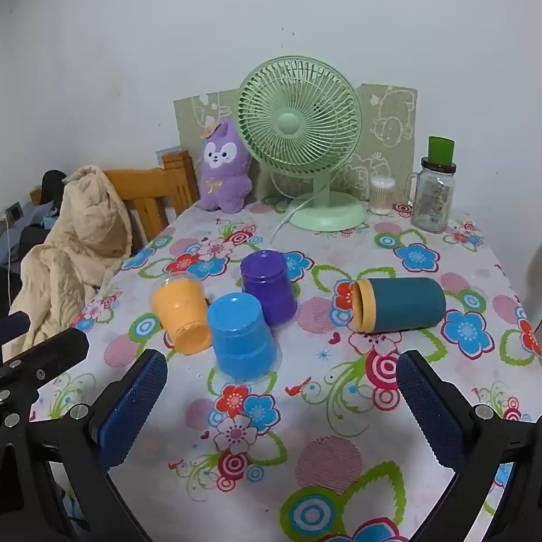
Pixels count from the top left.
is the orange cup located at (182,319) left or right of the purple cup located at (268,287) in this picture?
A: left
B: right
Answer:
A
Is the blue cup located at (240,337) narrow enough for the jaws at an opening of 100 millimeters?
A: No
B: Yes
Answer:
B
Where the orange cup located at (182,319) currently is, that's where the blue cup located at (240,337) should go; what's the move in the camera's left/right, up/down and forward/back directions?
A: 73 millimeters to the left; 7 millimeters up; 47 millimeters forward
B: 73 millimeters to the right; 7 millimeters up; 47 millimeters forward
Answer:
A
